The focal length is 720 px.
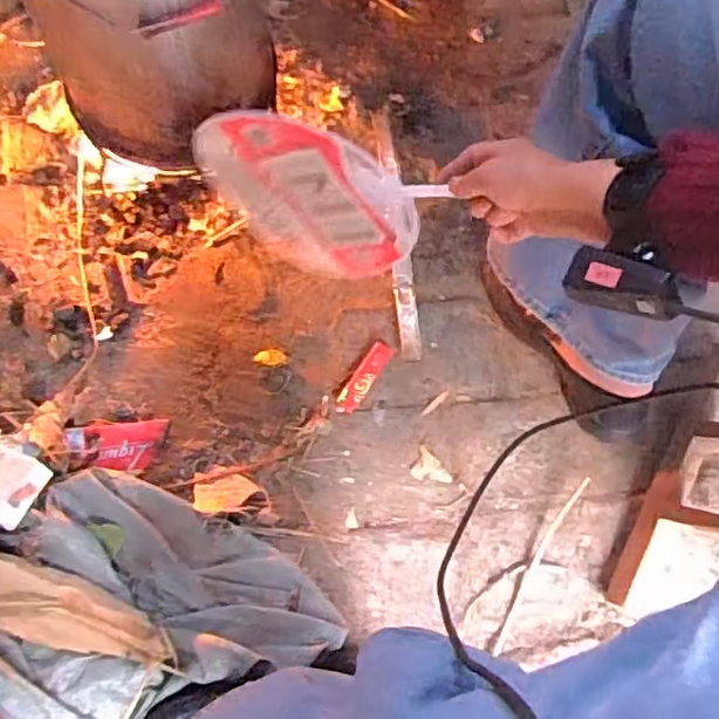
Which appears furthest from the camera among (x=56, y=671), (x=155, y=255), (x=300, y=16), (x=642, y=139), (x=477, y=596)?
(x=300, y=16)

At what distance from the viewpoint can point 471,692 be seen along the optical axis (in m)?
0.354

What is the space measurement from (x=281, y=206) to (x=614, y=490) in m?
0.464

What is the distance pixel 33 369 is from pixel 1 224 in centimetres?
19.4

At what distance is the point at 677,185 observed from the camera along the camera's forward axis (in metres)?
0.409

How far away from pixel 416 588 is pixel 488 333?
0.983ft

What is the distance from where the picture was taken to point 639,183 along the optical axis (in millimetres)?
434

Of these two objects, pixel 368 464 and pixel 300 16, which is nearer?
pixel 368 464

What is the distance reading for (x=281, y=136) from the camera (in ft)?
2.040

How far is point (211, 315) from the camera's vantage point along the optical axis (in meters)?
0.838

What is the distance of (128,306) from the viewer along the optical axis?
83.6 centimetres

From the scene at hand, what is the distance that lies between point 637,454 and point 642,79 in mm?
448

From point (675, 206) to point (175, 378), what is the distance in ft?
1.869

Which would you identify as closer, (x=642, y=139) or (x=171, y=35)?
(x=642, y=139)

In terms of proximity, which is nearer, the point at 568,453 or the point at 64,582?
the point at 64,582

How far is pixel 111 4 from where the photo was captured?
56.6 centimetres

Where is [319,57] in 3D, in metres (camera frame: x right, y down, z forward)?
(-0.053, -0.392, 0.938)

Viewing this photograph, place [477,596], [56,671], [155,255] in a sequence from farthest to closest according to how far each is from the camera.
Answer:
[155,255] → [477,596] → [56,671]

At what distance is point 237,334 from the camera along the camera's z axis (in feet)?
2.725

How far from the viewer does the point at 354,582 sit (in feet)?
2.460

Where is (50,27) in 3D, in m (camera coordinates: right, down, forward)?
(-0.259, -0.279, 0.607)

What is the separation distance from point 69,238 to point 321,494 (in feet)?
1.415

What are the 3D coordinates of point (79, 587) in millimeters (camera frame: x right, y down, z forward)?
(-275, 223, 708)
